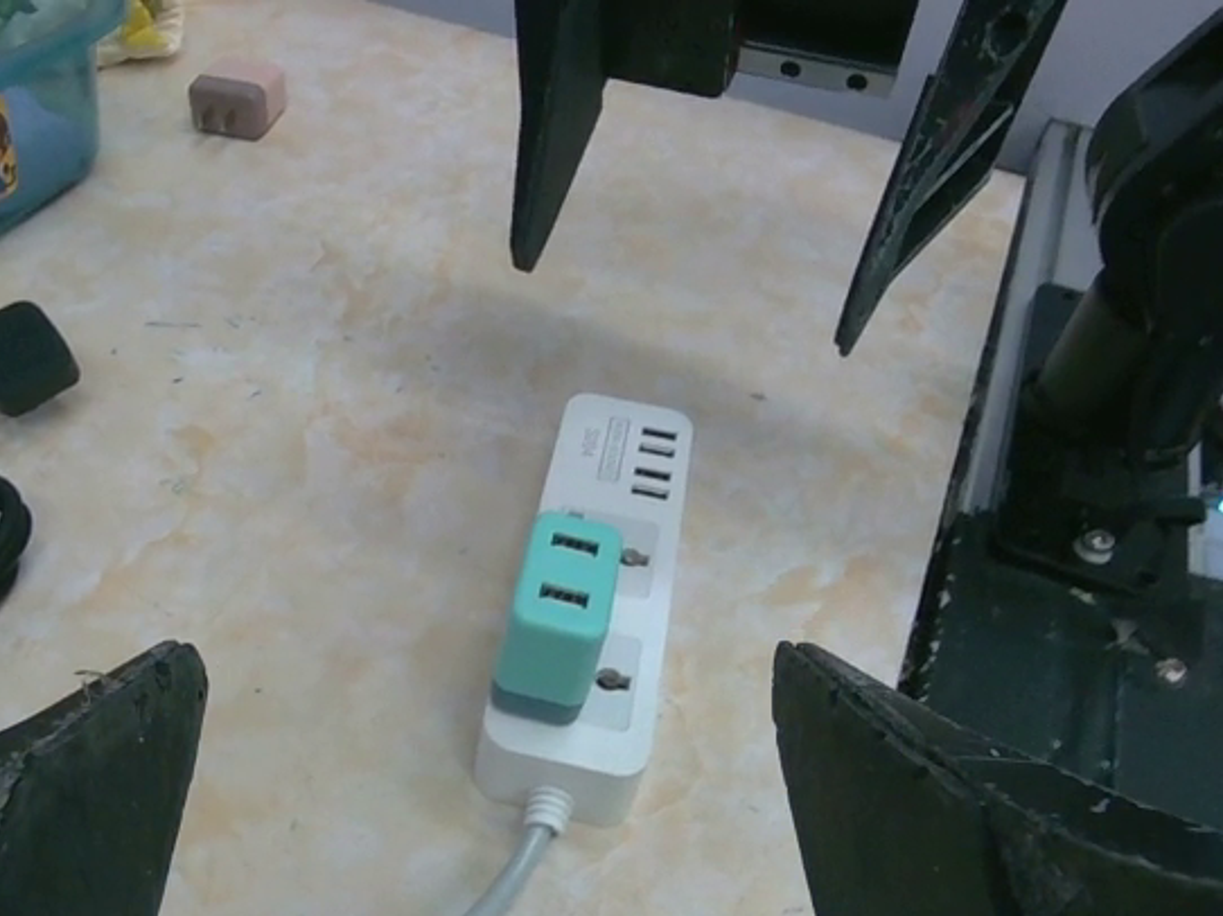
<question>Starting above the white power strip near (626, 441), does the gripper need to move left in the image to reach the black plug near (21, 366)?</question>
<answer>Yes.</answer>
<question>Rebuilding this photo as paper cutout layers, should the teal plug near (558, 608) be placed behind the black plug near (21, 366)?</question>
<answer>No.</answer>
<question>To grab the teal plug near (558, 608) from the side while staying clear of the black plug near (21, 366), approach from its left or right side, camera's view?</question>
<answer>Right.</answer>
